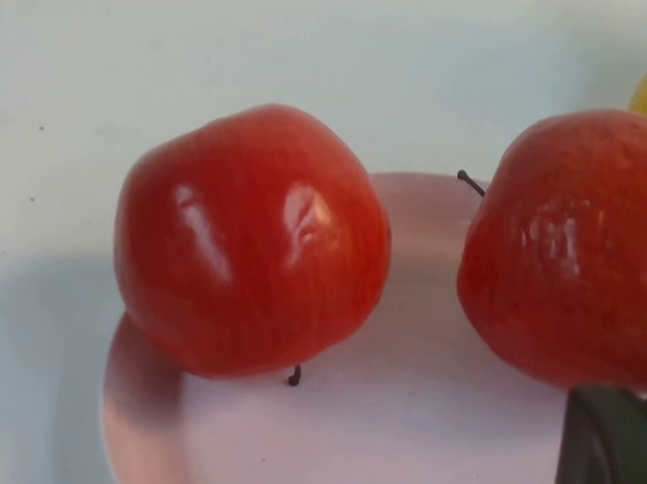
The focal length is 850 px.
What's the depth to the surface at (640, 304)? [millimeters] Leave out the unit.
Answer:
198
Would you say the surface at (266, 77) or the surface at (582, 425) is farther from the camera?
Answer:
surface at (266, 77)
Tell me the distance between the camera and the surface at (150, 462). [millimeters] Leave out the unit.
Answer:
242
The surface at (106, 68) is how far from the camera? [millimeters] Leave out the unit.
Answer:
414
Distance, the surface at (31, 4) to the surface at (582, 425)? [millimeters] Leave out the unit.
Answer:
432
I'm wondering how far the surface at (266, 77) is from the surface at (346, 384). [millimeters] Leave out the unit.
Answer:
187
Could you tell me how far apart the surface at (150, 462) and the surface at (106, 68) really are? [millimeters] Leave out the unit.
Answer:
233
